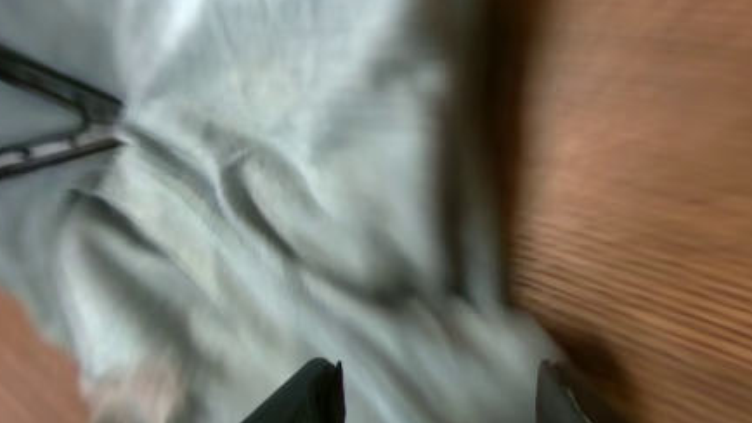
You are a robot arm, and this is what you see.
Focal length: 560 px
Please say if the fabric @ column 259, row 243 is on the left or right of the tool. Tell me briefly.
The answer is left.
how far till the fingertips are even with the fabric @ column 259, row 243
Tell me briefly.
Roughly 7.5cm ahead of the tips.
